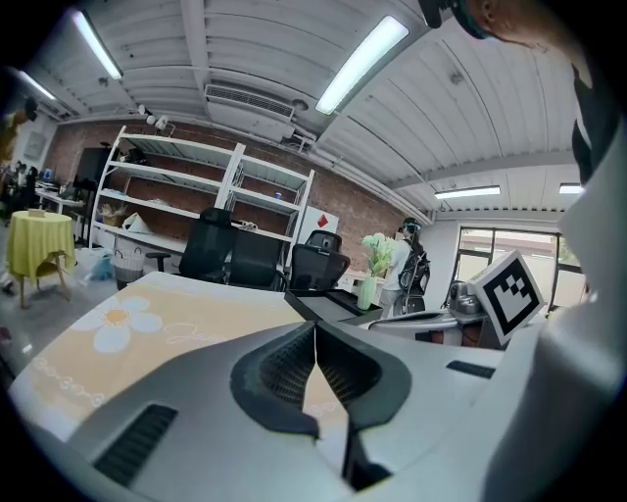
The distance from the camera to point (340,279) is two hundred twenty-seven centimetres.
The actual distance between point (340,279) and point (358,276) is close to thirty-five centimetres.
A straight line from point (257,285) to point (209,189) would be one hundred fifty-six centimetres long.
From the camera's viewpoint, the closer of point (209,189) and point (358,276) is point (209,189).
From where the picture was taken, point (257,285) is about one hundred forty-four centimetres away.
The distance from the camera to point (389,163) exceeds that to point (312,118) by fifty-six centimetres.
